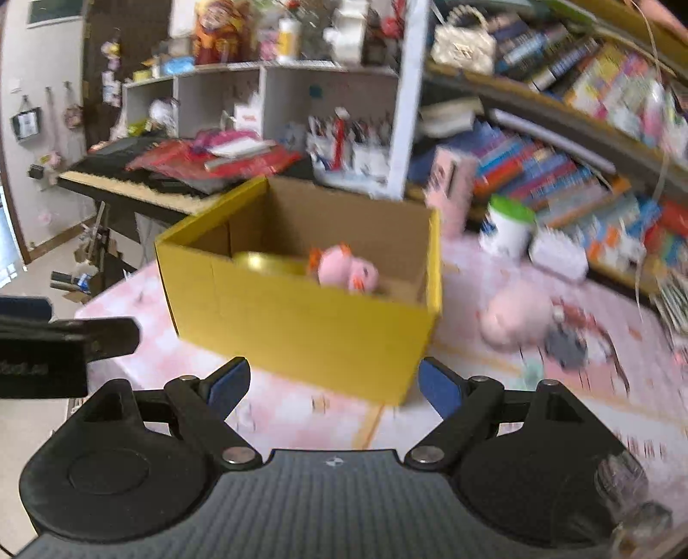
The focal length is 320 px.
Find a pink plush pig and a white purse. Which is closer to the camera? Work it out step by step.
Pink plush pig: pixel (340, 268), depth ~ 37.7 cm
White purse: pixel (459, 47), depth ~ 45.0 cm
Compare the depths: 37.7 < 45.0
Answer: pink plush pig
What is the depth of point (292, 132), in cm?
84.8
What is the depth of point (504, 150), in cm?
58.1
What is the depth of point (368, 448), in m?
0.24
